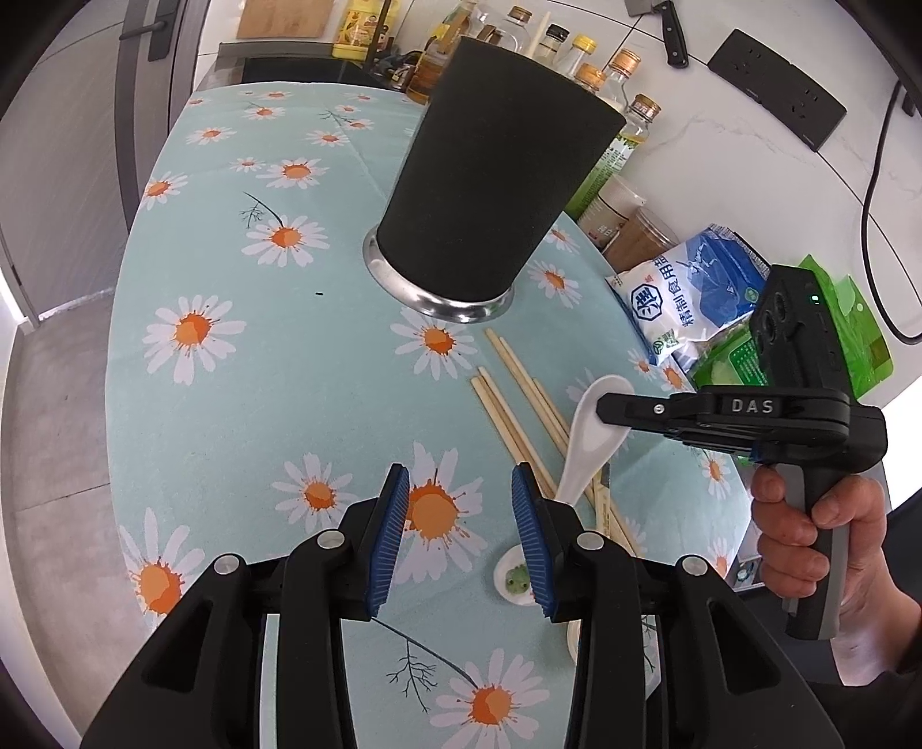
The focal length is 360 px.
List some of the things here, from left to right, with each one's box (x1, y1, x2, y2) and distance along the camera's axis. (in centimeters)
1. black cylindrical container: [377, 38, 625, 302], 14.0 cm
2. wooden chopstick: [470, 376, 526, 464], 21.0 cm
3. wooden chopstick: [478, 366, 557, 498], 19.7 cm
4. glass bottle: [565, 94, 660, 220], 28.6 cm
5. spice jar: [603, 207, 679, 273], 33.4 cm
6. blue white salt bag: [609, 225, 769, 371], 31.7 cm

